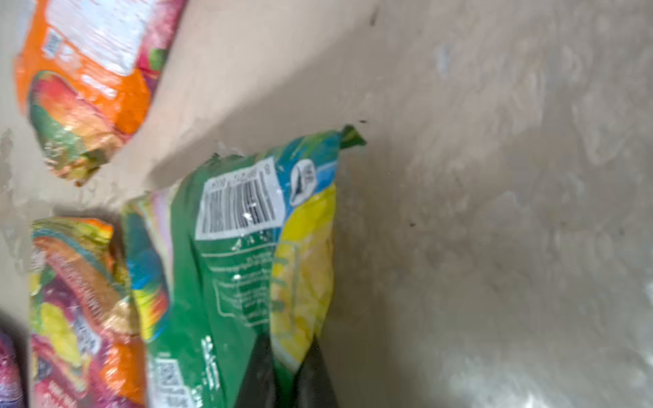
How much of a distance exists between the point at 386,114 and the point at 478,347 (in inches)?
2.83

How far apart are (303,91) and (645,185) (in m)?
0.10

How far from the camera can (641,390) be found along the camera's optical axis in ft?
0.32

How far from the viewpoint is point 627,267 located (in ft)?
0.31

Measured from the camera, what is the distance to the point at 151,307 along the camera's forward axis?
0.12 metres

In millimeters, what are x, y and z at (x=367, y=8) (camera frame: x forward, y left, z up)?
(111, -13, 63)

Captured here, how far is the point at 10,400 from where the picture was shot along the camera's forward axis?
0.27m

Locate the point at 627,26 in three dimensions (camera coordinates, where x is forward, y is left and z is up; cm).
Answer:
(8.7, -7.1, 4.0)

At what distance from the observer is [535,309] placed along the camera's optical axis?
0.343 feet

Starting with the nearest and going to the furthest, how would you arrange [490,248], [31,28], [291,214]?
[291,214] → [490,248] → [31,28]

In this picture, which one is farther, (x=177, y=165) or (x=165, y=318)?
(x=177, y=165)

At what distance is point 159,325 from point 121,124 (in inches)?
3.87

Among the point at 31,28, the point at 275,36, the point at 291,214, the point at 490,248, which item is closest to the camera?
the point at 291,214

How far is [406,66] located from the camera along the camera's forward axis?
0.11 meters

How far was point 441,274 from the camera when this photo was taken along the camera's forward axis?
11.3 cm

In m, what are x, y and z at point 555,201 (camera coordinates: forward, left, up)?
(0.098, -0.059, 0.001)

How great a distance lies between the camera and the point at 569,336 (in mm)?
102

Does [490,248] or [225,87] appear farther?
[225,87]

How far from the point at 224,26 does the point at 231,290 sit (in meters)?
0.11

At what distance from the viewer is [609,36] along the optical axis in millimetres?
88

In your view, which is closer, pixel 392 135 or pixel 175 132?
pixel 392 135

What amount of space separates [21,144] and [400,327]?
1.043ft
